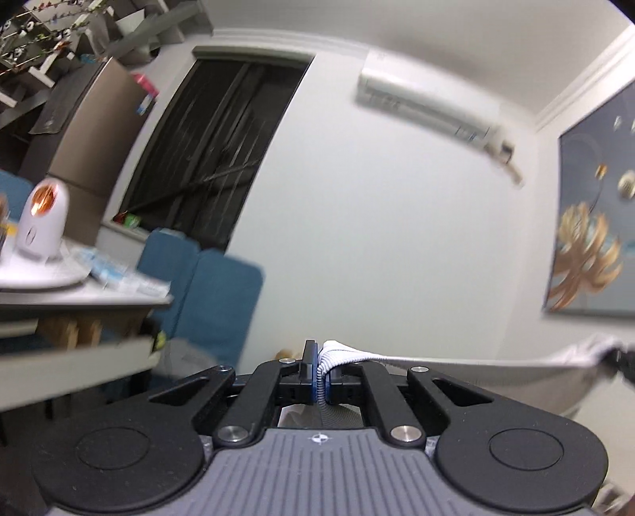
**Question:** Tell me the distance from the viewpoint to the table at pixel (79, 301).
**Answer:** About 0.42 m.

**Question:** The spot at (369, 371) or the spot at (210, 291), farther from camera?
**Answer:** The spot at (210, 291).

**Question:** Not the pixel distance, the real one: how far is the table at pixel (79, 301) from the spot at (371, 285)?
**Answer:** About 1.26 m.

